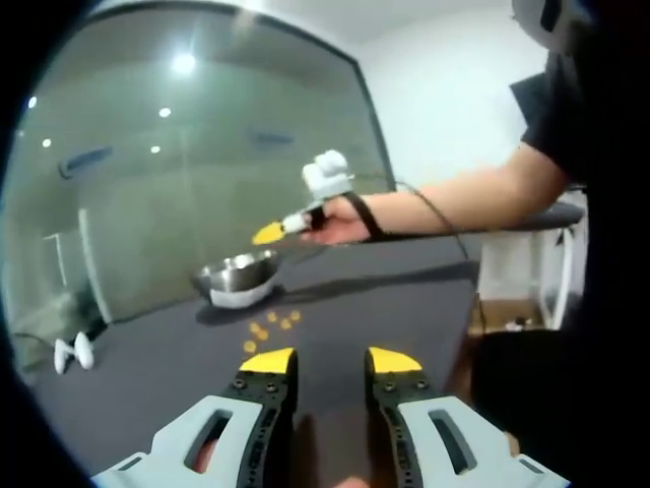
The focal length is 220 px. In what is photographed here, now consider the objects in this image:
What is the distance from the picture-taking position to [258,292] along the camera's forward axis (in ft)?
1.20

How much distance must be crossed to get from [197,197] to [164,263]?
0.838 ft

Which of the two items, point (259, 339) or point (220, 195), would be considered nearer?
point (259, 339)

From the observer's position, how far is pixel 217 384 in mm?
171

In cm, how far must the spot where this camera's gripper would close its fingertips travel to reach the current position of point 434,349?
12.4

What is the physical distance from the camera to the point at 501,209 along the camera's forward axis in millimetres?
247

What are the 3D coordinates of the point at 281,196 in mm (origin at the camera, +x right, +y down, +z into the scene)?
(-212, -217, 897)

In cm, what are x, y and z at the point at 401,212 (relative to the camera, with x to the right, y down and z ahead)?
(10.9, -5.2, 31.6)

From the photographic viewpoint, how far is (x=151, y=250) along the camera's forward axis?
0.51m

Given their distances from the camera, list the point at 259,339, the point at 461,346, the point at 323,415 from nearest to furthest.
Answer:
1. the point at 323,415
2. the point at 461,346
3. the point at 259,339

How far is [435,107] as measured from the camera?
114.1 cm

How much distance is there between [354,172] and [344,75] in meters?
0.84

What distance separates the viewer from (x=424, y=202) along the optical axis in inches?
11.80

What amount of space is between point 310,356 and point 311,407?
7.5cm

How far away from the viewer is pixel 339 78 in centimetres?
120.5

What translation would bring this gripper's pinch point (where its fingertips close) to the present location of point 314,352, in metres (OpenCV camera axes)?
(-0.016, 0.066, 0.094)

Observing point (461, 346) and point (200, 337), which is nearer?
point (461, 346)

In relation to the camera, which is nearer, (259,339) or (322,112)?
(259,339)

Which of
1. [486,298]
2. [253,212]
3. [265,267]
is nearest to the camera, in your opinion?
[265,267]

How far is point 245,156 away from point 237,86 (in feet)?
1.21

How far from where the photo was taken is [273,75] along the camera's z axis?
32.85 inches

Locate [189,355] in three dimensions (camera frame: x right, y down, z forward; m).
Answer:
(-0.203, 0.155, 0.230)

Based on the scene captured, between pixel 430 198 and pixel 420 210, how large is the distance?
0.079 feet

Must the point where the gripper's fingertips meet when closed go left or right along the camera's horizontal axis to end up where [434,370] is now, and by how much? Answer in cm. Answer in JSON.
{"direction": "right", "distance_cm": 9.1}

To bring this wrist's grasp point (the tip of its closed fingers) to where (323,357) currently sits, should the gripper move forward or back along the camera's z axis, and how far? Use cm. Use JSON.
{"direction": "forward", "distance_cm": 8.2}

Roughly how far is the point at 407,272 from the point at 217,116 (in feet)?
2.87

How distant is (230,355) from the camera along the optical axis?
0.23m
